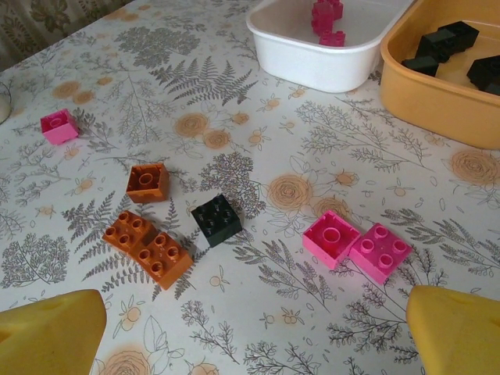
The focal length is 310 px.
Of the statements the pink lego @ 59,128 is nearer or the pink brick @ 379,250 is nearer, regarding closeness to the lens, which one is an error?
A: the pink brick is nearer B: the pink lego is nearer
B: the pink lego is nearer
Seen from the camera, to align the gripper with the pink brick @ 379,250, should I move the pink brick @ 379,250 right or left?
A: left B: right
A: left
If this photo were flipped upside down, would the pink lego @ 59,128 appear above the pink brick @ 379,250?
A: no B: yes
A: no
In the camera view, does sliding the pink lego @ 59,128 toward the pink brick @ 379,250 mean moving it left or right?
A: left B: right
B: right
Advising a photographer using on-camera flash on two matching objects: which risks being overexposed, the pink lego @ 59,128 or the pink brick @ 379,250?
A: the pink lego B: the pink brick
B: the pink brick
